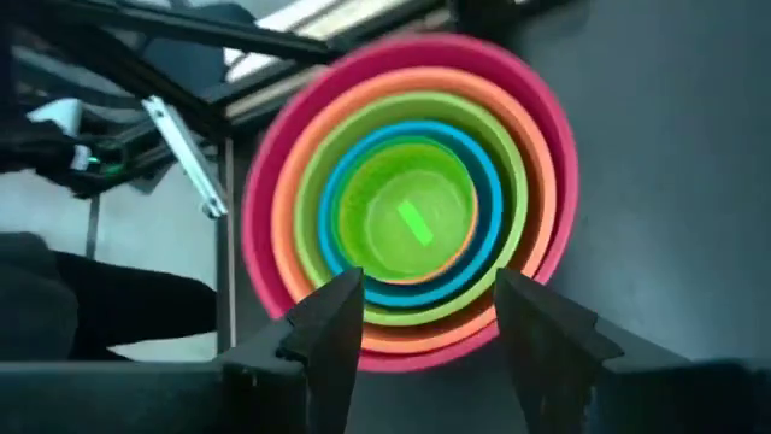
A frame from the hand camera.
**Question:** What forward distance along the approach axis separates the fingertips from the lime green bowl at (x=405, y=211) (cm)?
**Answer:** 23.0

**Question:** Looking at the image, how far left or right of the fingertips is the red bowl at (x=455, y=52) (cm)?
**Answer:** right 4.6

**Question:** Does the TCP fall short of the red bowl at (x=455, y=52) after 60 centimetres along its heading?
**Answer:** no

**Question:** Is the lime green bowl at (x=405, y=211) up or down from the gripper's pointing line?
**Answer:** down

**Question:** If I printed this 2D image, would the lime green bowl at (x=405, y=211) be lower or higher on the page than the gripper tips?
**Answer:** higher

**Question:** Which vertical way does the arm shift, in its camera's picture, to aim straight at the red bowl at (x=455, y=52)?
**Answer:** up

